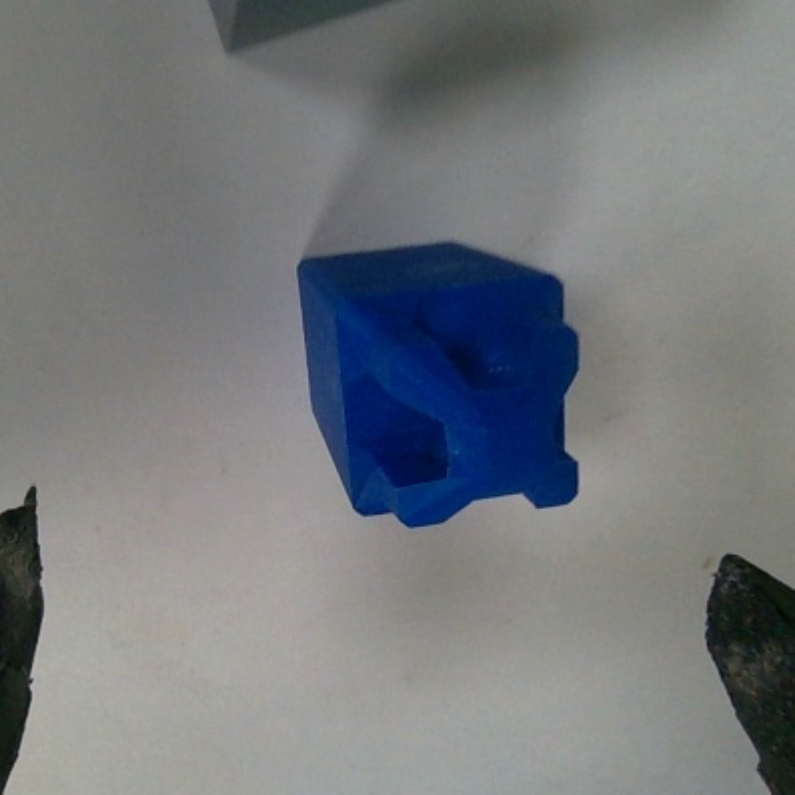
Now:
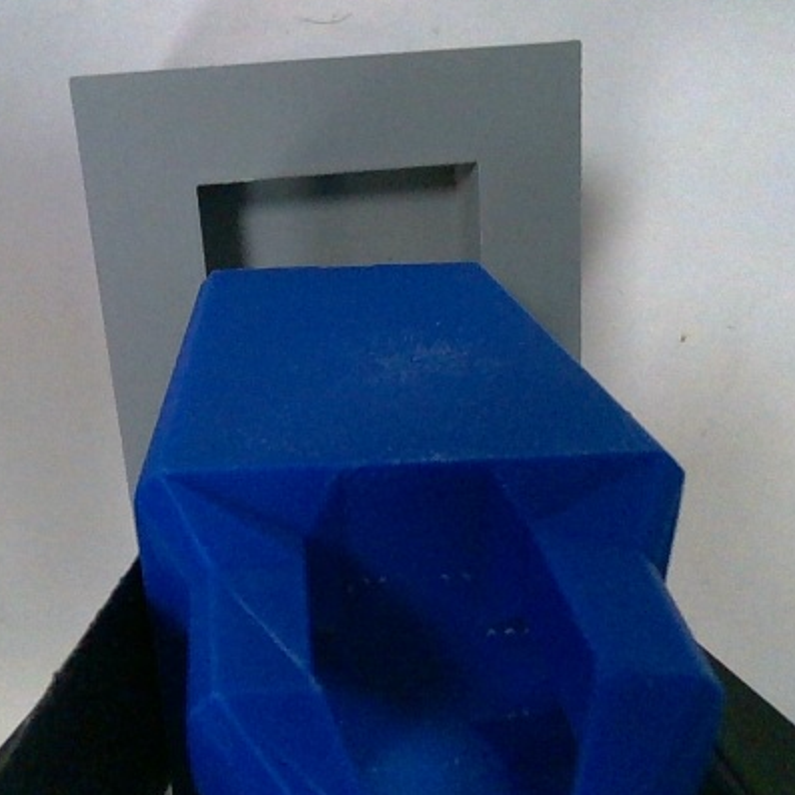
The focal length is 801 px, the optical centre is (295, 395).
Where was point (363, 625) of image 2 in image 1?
moved
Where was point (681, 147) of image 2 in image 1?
out of view
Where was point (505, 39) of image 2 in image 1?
out of view
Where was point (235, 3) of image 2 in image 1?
out of view
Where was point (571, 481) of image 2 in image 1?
on the gripper
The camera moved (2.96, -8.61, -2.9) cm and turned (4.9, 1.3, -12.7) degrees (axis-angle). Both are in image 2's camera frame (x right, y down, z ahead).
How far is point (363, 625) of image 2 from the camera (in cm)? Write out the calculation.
In image 1: it moved, so can't triangulate
Estimated depth ≈ 7.0 cm
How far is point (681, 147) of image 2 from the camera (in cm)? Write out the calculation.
In image 1: out of view, so can't triangulate
Estimated depth ≈ 23.7 cm
